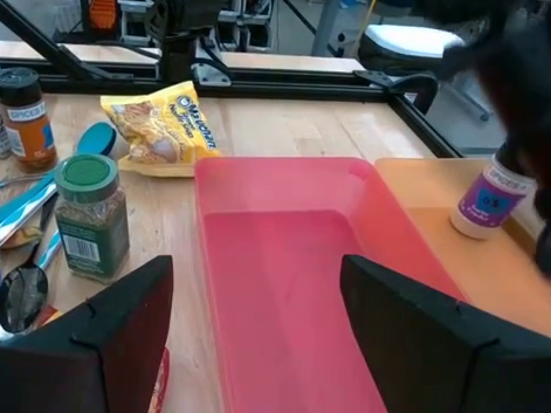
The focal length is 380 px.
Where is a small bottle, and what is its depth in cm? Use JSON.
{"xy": [486, 202], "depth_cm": 39.3}
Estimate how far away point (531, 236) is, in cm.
41.2
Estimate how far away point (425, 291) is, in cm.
7.9
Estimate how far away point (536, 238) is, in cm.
41.0
